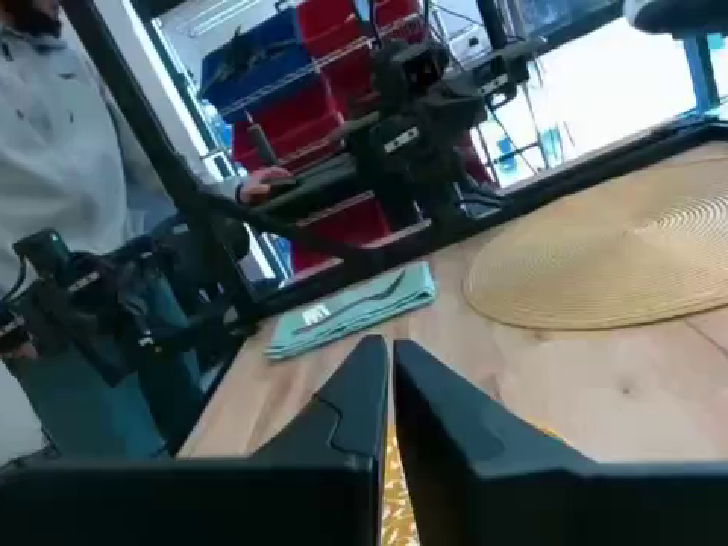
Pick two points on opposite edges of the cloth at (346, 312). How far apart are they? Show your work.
Physical size ≈ 24.0 cm
Edges: (271, 342), (433, 279)
Size in the image = √((433 − 271)² + (342 − 279)²) = 174 px
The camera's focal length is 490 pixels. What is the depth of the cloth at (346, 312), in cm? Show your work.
Depth = focal length × physical size / size in the image = 490 × 24.0 / 174 = 67.6 cm
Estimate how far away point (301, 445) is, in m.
0.060
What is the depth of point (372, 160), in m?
0.570
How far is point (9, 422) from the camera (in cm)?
242.6
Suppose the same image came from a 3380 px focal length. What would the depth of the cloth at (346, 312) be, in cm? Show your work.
Depth = focal length × physical size / size in the image = 3380 × 24.0 / 174 = 466.2 cm
